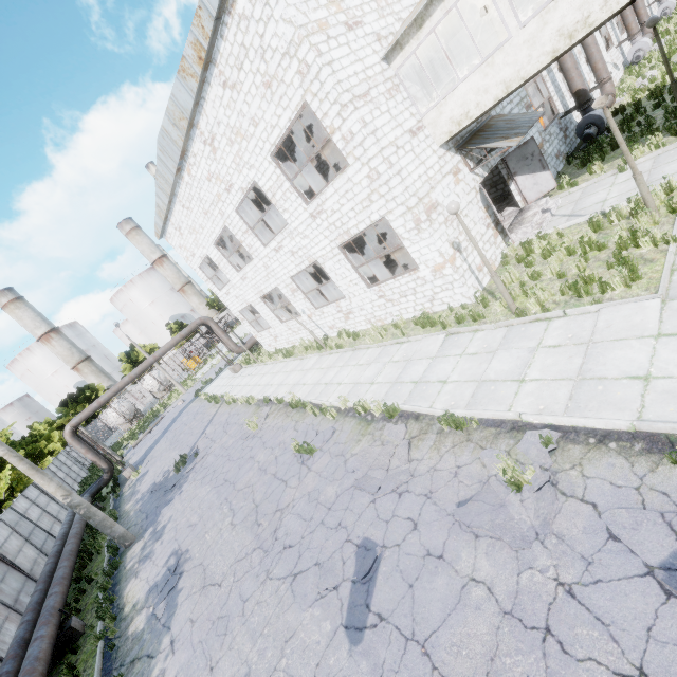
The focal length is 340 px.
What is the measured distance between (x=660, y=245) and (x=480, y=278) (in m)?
4.55

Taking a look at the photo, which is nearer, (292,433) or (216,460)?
(292,433)

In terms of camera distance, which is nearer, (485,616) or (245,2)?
(485,616)

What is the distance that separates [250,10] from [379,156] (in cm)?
501

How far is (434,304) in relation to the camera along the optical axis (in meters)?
12.2

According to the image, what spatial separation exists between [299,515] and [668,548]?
675cm

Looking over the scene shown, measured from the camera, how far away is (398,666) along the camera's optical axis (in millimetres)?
4480

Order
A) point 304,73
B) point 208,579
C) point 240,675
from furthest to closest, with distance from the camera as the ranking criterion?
point 304,73 → point 208,579 → point 240,675

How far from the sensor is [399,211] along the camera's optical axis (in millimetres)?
10430

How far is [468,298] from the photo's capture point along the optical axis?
11133 millimetres

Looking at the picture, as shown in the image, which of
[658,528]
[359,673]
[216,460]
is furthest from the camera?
[216,460]

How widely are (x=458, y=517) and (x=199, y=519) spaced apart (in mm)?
9716

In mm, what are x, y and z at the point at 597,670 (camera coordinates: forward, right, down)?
(3371, 2576, 3303)

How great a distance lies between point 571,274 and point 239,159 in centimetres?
1213

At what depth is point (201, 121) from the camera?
42.9ft

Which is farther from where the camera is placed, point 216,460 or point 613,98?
point 613,98

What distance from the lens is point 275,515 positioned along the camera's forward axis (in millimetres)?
8914

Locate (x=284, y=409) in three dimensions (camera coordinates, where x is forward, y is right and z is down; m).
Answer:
(14.57, -2.34, 3.07)

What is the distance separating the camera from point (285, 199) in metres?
13.2

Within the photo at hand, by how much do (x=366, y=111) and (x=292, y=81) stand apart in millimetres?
2310

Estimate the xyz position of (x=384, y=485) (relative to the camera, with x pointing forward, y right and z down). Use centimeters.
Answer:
(720, 98, 311)

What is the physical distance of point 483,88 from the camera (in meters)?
9.27

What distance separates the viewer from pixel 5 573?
15586mm
